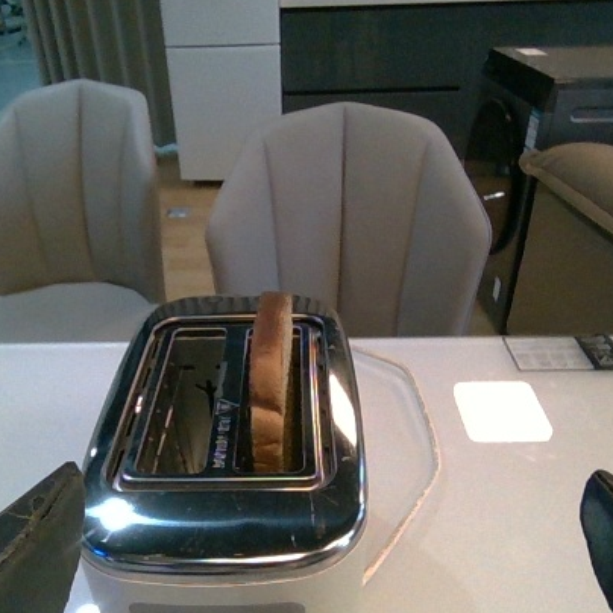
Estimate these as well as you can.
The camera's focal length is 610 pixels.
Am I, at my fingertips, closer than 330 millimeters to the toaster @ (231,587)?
yes
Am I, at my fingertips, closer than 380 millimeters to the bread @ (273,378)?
yes
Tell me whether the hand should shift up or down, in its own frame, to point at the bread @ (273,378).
down
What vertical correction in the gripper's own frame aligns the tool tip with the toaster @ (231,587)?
down by 160 millimeters
